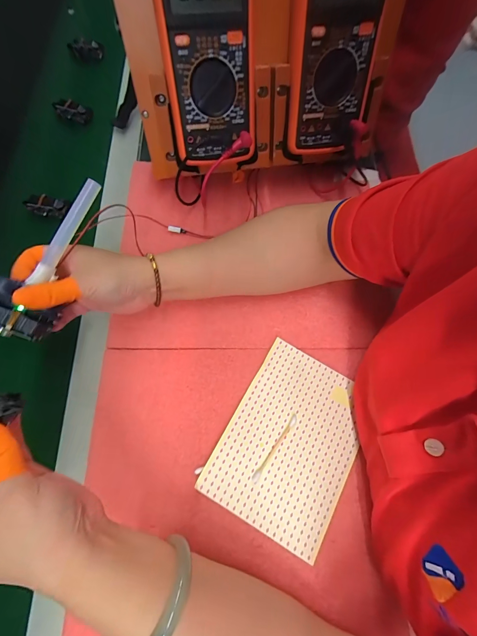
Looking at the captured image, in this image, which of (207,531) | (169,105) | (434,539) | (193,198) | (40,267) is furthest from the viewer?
(193,198)

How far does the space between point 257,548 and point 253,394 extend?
13.4 centimetres

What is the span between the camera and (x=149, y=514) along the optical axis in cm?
25.9

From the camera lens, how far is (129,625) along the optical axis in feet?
0.558

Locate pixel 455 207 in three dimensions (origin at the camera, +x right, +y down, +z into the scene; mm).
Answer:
(143, -73, 187)

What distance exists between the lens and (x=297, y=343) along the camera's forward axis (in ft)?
1.057

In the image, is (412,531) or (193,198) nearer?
(412,531)

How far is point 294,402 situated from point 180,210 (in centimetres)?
27.2

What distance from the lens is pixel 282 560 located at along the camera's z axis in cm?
25.3

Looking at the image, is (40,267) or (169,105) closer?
(40,267)

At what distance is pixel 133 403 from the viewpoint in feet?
0.961

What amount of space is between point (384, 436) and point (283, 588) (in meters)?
0.161

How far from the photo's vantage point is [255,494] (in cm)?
26.7

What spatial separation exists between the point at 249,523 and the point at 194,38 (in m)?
0.438

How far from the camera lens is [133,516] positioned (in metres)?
0.256

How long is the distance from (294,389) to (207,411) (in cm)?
9.5

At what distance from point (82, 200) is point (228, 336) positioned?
0.191 metres

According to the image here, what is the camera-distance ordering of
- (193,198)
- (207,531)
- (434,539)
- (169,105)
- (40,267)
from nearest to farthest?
(434,539)
(40,267)
(207,531)
(169,105)
(193,198)

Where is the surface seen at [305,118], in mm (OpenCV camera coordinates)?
(73, -217, 308)

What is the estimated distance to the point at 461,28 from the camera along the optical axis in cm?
45.7

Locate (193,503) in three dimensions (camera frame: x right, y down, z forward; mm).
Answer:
(-42, 174, 267)

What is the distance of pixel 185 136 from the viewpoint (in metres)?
0.302

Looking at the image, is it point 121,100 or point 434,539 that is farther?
point 121,100
